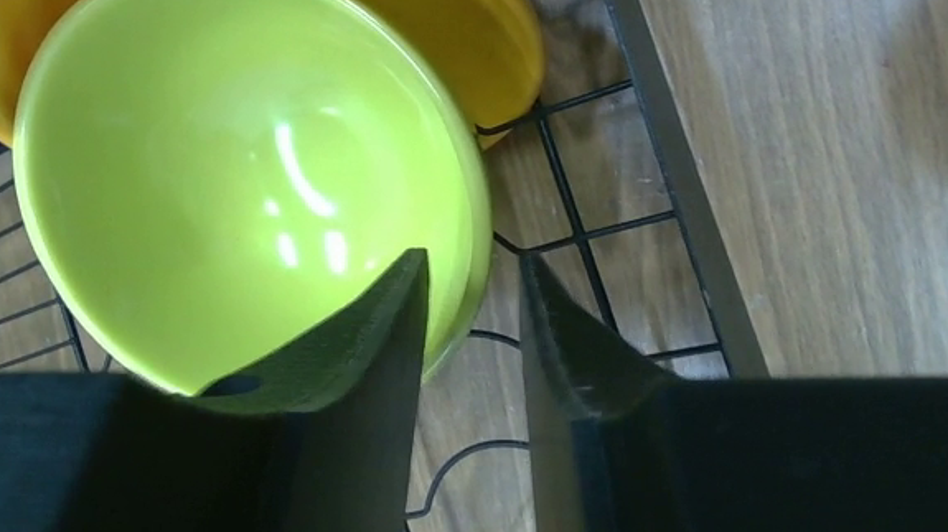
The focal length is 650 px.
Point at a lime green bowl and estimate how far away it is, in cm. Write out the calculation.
Location: (234, 144)
Opposite edges: (19, 192), (475, 147)
Apparent span = √((475 − 19)² + (192 − 147)²) = 458 px
Actual span ≈ 9.8 cm
Depth = focal length × actual span ÷ apparent span = 650 × 9.8 ÷ 458 = 13.9 cm
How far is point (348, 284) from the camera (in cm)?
15.8
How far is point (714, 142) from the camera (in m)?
0.183
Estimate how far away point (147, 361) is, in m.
0.147
